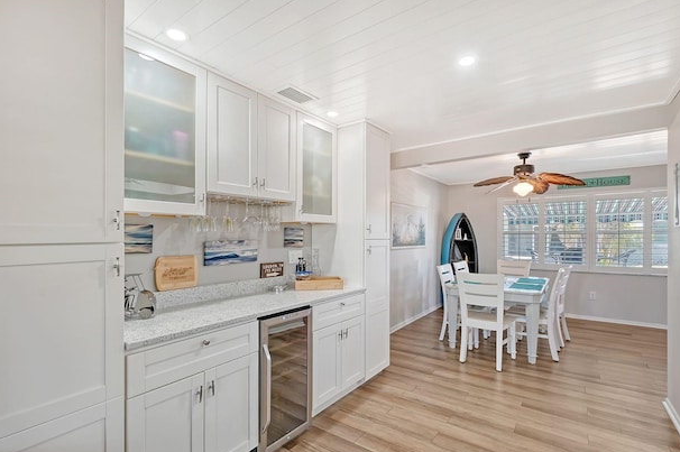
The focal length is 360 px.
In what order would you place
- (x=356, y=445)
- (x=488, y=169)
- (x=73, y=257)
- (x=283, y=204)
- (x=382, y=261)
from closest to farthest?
(x=73, y=257) → (x=356, y=445) → (x=283, y=204) → (x=382, y=261) → (x=488, y=169)

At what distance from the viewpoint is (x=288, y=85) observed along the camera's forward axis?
2.52 m

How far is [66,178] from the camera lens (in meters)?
1.39

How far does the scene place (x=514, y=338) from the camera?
404 cm

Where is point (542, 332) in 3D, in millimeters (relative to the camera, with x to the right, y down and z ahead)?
(2722, 1435, 4813)

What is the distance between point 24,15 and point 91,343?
4.16 ft

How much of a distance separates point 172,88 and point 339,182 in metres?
1.67

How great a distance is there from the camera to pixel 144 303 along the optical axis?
200 centimetres

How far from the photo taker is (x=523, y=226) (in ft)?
21.0

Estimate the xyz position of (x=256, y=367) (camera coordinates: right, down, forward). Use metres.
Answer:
(-0.51, 0.86, 2.16)

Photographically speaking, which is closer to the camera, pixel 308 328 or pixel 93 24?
pixel 93 24

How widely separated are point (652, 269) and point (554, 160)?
2289mm

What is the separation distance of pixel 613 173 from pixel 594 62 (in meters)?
4.47

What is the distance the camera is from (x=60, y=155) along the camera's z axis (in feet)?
4.50

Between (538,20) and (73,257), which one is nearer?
(73,257)

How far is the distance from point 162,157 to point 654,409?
4.07 m

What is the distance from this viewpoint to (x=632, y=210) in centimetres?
550

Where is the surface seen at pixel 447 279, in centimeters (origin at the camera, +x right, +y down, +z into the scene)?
(148, 75, 495)

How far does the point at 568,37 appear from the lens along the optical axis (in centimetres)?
189

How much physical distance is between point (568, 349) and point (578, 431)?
82.4 inches

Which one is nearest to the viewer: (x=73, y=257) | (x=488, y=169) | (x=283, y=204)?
(x=73, y=257)

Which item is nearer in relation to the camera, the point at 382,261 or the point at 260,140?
the point at 260,140

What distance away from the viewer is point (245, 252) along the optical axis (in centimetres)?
284
